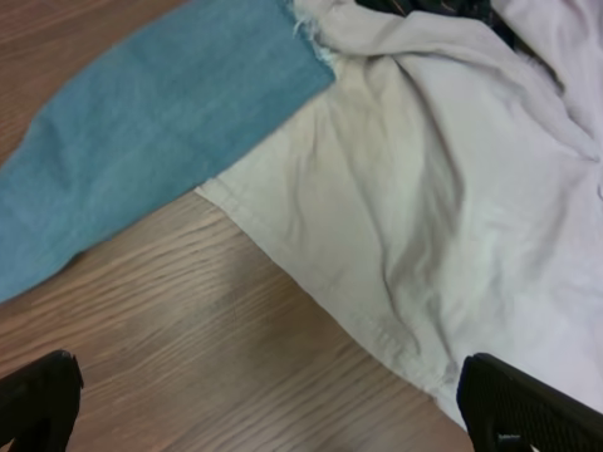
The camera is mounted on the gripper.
**how far between point (506, 156) and point (489, 114)
Answer in centimeters.**
3.7 centimeters

**Along the viewing direction, how far away is point (489, 114)? Answer in centimeters.**
34.0 centimeters

**From point (25, 328), how far is point (59, 157)? Answer in centimeters.**
15.4 centimeters

**What's the range from the camera to point (427, 290)? Answer in centimeters.**
34.4 centimeters

**In the actual world, point (427, 290) is how far from point (84, 167)? Answer in centimeters.**
31.4 centimeters

**Tell me how far into the scene point (506, 156) sits, measured from the camera. Answer in centimeters.**
34.4 centimeters

**Estimate how far from the lens point (59, 157) is. Answer in centimeters.**
34.4 centimeters

**Camera-to-point (25, 328) range? Answer in centimeters.**
33.8 centimeters

